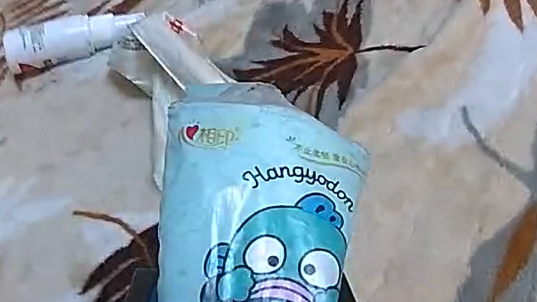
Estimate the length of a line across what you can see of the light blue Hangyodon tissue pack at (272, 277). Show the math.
True span ≈ 3.6 cm
Opposite edges: (159, 268), (341, 283)
Span in the image = sqrt((341 - 159)^2 + (283 - 268)^2) = 183 px
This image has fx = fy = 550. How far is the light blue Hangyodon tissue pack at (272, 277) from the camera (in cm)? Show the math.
Distance from the camera = focal length * true span / span in the image = 550 * 3.6 / 183 = 10.8 cm
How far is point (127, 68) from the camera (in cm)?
30.6
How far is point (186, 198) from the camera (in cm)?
10.8
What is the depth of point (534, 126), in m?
0.225
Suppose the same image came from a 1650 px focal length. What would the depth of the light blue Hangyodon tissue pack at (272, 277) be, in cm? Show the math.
Distance from the camera = focal length * true span / span in the image = 1650 * 3.6 / 183 = 32.5 cm
